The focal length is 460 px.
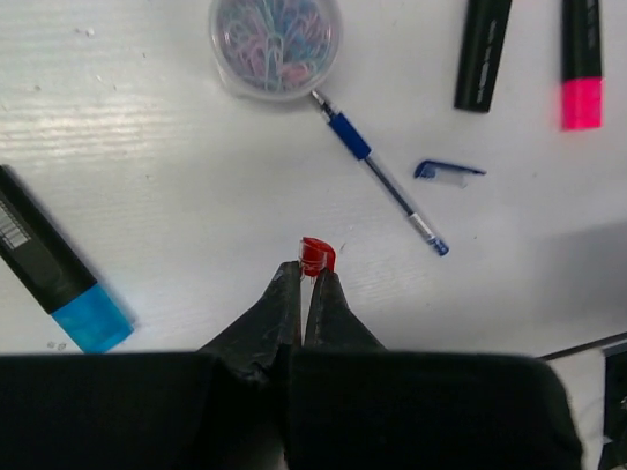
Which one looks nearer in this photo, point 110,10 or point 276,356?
point 276,356

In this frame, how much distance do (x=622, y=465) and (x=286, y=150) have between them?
15.30 inches

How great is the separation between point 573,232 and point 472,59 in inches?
5.90

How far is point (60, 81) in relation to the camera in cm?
22.1

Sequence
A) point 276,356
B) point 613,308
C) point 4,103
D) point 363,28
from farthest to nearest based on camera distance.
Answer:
point 613,308, point 363,28, point 4,103, point 276,356

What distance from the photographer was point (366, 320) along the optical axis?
0.287 metres

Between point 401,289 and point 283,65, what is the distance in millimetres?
157

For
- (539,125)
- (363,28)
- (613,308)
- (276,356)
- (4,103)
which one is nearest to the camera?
(276,356)

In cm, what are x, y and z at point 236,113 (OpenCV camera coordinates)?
(-4.2, -6.6, 24.5)

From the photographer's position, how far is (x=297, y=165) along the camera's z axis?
25.9cm

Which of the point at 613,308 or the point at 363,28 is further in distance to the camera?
the point at 613,308

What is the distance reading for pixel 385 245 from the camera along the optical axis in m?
0.282

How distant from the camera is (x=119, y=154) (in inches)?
9.20

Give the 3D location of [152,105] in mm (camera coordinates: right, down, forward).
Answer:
(-82, -66, 234)

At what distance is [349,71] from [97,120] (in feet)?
0.449

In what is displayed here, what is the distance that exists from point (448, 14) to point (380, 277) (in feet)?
0.545

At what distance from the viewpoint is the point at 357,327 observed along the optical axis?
0.308 ft

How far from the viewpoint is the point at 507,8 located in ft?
0.860

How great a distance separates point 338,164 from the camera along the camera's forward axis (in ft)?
0.870

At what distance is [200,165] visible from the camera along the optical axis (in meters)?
0.245

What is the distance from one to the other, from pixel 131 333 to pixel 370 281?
14.0 centimetres

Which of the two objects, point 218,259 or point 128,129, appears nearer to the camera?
point 128,129

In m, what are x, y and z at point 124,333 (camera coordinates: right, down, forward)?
(-0.098, 0.051, 0.238)
